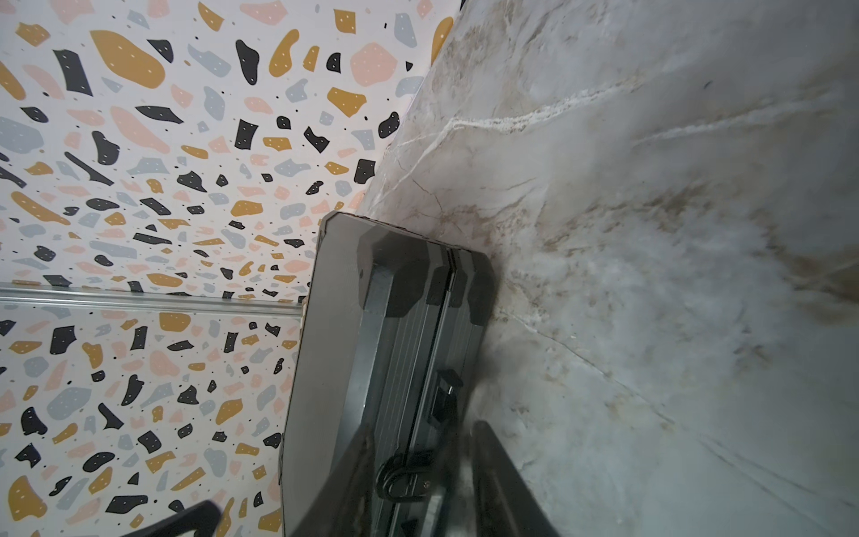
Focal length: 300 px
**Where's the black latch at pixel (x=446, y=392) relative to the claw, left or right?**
Right.

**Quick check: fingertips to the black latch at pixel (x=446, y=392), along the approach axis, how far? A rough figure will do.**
About 0.09 m.

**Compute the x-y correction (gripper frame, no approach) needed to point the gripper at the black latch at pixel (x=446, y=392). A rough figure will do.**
Right: 0.01 m and down: 0.08 m.

